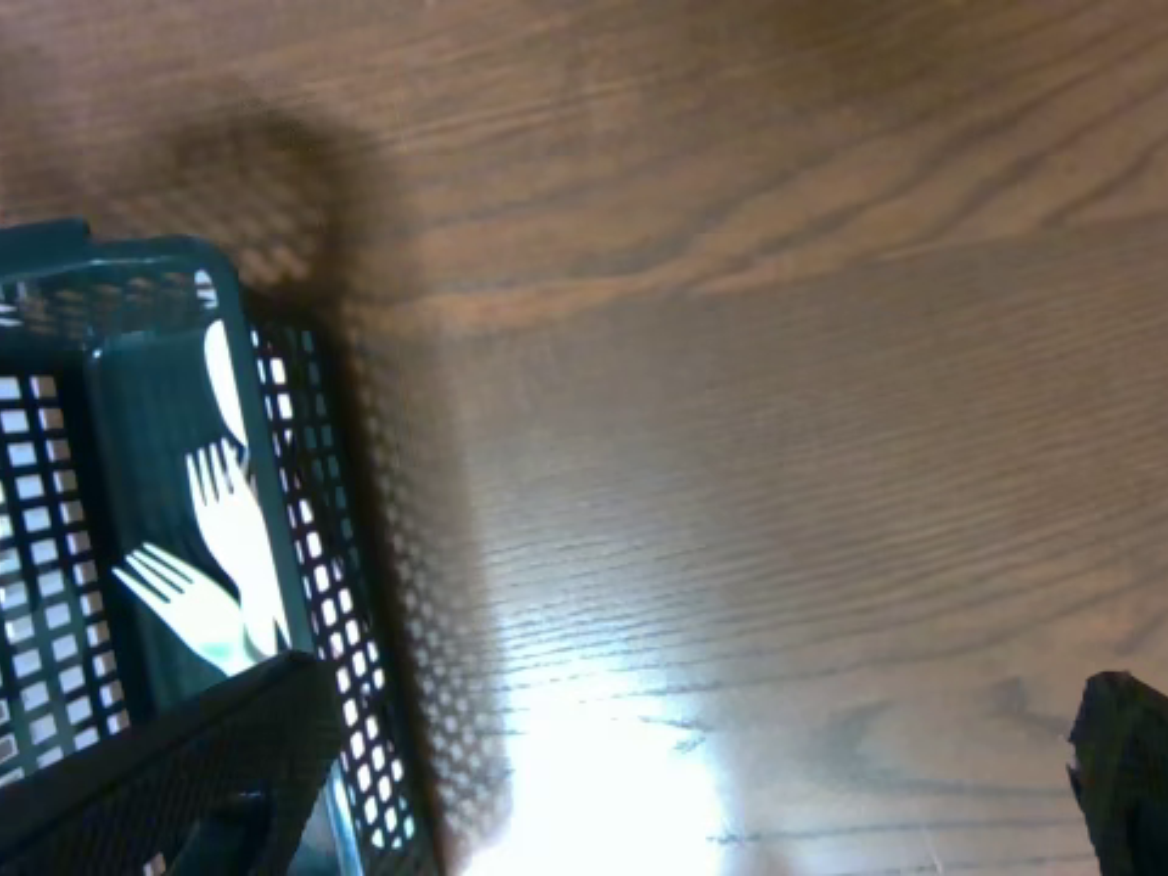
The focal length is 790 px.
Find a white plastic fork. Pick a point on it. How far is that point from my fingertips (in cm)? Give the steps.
Where the fingertips would meet: at (696, 724), depth ≈ 9.5 cm
White plastic fork: at (178, 592), depth ≈ 31.4 cm
Ahead = object depth - fingertip depth = 31.4 - 9.5 = 21.9 cm
Right of the fingertips ≈ -20.8 cm
Down from the fingertips ≈ 2.8 cm
Straight-line distance = sqrt(ahead^2 + right^2 + down^2) = sqrt(21.9^2 + (-20.8)^2 + 2.8^2) = 30.3 cm
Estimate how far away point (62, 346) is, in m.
0.301
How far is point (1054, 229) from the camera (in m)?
0.314
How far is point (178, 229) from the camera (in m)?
0.319
